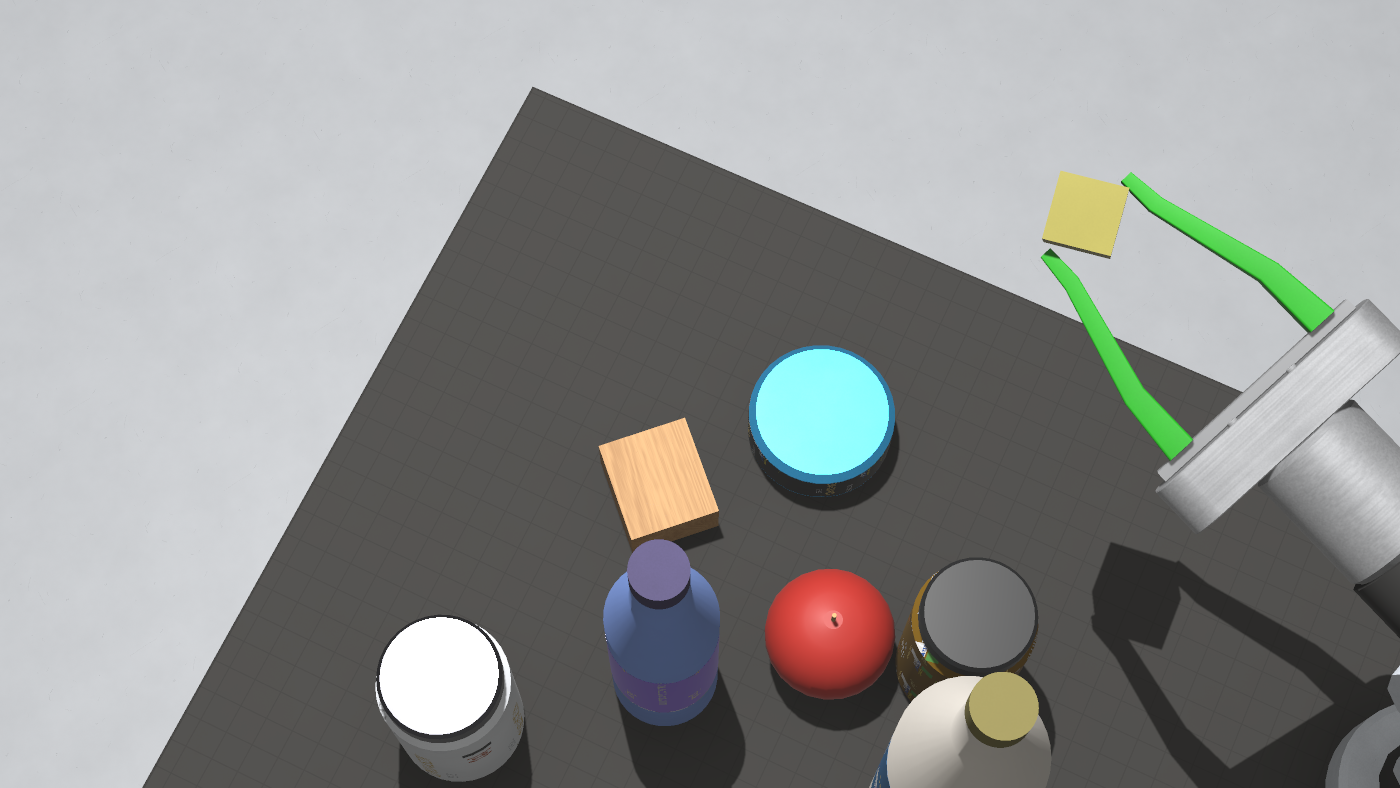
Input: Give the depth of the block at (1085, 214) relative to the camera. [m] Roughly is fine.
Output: About 1.0 m
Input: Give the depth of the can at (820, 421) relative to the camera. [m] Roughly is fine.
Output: About 1.3 m
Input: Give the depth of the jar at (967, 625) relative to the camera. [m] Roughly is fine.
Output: About 1.1 m
